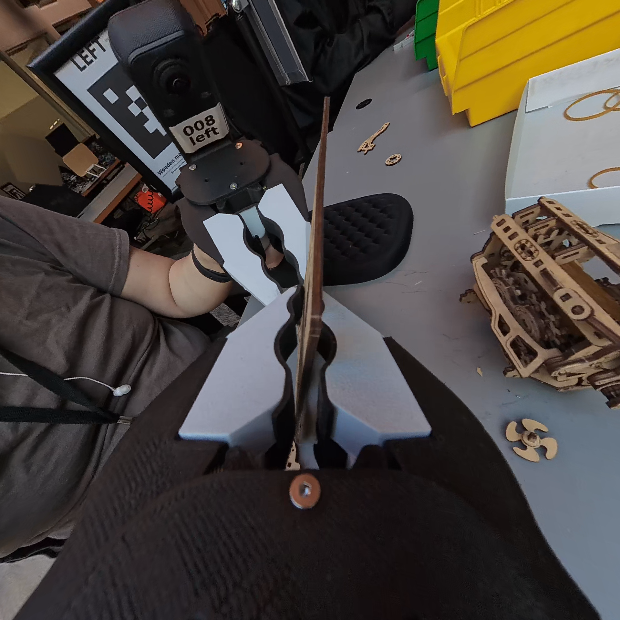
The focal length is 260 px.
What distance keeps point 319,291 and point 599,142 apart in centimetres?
32.4

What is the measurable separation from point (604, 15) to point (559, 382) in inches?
13.67

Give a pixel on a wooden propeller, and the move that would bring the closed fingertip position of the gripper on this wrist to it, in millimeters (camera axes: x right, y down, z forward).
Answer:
[532, 439], offset (120, 82, -15)

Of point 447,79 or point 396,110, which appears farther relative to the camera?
point 396,110

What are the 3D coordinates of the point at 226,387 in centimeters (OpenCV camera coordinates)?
(-2.5, 2.3, 7.6)

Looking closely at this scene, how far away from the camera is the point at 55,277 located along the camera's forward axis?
0.339 meters

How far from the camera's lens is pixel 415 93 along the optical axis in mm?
452

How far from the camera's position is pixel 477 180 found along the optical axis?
0.899ft

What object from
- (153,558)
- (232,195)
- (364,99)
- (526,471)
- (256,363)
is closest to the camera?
(153,558)

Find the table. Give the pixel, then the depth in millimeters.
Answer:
[436, 335], 207 millimeters

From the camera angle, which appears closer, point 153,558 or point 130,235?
point 153,558

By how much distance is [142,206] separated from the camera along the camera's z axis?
10.102 ft

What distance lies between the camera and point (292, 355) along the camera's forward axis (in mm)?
263

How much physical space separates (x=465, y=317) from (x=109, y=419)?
40.7 centimetres

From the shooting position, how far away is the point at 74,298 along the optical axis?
34.3 cm

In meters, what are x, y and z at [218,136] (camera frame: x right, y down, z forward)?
(-0.071, -0.135, 0.203)

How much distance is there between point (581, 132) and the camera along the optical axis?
0.243 metres

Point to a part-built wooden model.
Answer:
(553, 302)

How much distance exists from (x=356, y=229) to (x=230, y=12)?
0.584 meters

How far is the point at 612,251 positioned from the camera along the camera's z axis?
111 mm
